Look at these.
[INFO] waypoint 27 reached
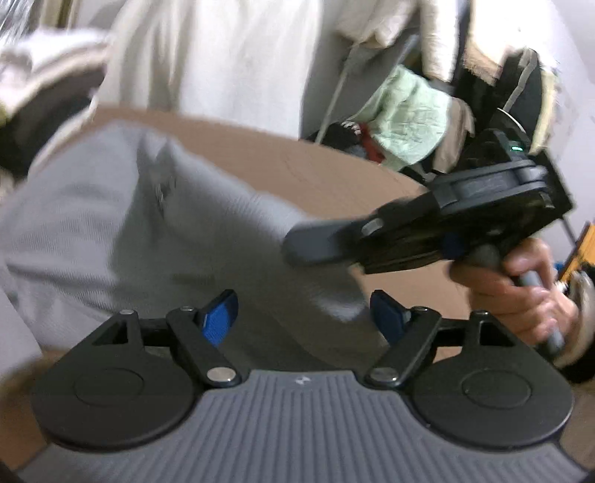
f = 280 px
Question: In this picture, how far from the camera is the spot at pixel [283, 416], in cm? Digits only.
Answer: 5.1

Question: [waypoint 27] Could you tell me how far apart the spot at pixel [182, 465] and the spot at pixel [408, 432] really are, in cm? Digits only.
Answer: 4.4

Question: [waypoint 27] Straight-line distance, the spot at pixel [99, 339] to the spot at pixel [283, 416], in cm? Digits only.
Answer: 6.9

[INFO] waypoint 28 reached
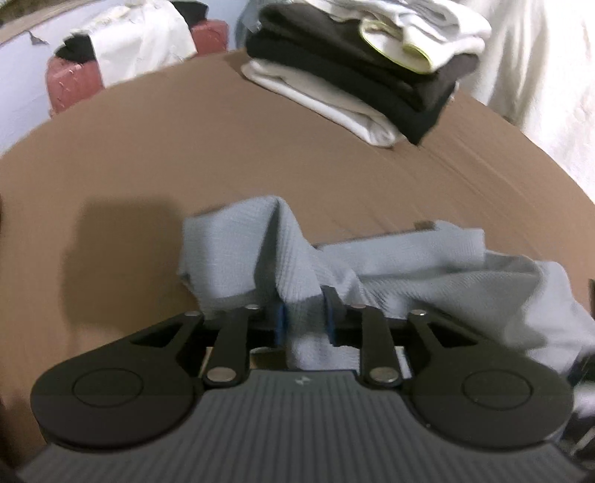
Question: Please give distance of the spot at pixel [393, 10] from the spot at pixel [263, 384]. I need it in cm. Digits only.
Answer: 38.8

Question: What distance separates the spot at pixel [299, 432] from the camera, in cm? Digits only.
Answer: 4.6

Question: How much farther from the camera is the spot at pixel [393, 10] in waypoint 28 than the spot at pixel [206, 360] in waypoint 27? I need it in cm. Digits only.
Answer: 17.3

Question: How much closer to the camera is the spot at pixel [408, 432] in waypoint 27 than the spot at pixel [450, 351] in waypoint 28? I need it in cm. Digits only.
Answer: 2.4

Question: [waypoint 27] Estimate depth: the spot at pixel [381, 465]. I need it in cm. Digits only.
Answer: 3.7

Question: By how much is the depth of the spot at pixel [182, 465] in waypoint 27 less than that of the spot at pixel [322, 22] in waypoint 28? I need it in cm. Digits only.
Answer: 26.1

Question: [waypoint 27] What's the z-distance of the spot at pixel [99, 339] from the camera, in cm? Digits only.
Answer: 7.3

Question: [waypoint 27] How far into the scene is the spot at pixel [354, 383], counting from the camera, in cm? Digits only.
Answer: 6.1

